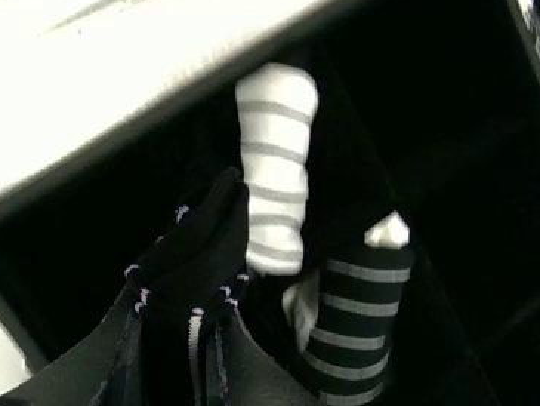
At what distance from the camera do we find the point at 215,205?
147 millimetres

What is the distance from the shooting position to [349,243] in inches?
10.17

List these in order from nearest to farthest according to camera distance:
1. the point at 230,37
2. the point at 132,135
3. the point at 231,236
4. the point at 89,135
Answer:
1. the point at 231,236
2. the point at 132,135
3. the point at 89,135
4. the point at 230,37

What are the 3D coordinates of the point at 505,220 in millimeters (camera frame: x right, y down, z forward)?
(112, 8, 290)

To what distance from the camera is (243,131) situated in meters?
0.23

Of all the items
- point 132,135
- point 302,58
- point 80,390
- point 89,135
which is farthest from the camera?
point 89,135

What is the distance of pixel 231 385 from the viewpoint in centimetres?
8.4

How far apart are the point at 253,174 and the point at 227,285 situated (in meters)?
0.10

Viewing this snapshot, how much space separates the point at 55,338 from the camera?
0.615 ft

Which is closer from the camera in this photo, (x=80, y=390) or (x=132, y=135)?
(x=80, y=390)

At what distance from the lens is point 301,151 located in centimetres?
24.5

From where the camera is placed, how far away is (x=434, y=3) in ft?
0.83

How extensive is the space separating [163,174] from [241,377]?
0.15m

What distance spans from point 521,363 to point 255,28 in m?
0.22

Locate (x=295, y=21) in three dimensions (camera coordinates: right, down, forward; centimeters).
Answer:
(0.9, -6.7, 22.1)

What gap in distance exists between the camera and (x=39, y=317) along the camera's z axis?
7.31 inches

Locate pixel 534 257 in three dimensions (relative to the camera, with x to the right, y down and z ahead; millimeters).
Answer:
(129, 27, 298)

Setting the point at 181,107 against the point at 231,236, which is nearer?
the point at 231,236

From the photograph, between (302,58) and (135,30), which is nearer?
(302,58)

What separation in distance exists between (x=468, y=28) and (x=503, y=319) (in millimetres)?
142

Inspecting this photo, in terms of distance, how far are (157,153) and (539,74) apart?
6.52 inches

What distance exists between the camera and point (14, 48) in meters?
0.25

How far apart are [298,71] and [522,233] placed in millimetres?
143
